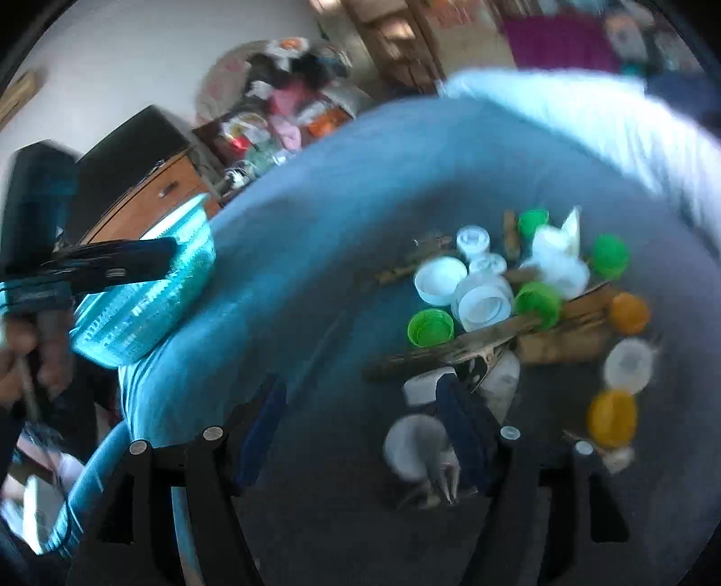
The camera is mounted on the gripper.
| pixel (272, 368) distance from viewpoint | 20.4cm |
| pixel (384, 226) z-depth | 29.1cm |
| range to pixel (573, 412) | 10.5cm |
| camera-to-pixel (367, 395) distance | 16.2cm |
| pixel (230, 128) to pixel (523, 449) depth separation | 121.3cm |
